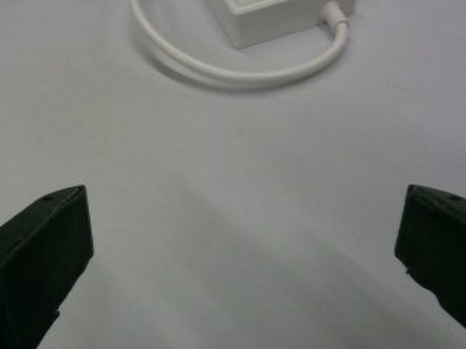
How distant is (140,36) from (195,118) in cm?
9.7

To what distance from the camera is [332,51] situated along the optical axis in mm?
186

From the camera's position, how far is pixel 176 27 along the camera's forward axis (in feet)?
0.757

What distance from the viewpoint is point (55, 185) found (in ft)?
0.523

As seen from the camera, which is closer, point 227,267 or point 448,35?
point 227,267

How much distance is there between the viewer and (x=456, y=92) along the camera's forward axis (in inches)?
6.86

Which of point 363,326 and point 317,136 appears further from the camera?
point 317,136

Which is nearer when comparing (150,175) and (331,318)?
(331,318)

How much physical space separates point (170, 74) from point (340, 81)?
103 mm

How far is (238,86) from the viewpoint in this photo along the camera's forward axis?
0.623 ft

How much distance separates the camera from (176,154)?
0.165m

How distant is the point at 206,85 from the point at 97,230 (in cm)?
10.6

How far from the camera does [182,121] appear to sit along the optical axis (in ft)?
0.582

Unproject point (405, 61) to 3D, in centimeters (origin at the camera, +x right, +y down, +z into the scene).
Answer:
(10.1, -6.6, 19.0)

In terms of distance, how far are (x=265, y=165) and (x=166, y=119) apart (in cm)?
6.4

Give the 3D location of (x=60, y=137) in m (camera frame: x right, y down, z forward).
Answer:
(-0.101, -0.022, 0.178)

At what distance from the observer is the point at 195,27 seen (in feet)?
0.749
